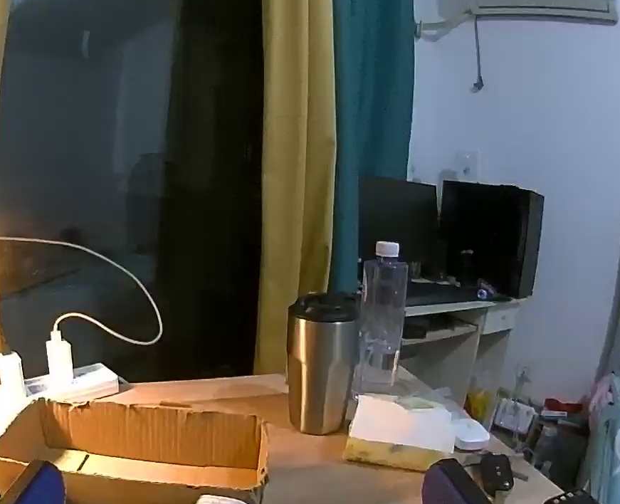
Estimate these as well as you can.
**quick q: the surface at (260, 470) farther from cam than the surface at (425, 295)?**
No

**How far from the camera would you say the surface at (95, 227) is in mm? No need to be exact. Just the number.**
995

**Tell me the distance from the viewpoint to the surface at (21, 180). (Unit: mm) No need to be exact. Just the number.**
850

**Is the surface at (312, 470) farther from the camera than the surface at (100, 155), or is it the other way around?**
surface at (100, 155)

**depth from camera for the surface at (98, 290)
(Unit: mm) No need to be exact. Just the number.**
979

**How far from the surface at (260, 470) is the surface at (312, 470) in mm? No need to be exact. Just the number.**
126

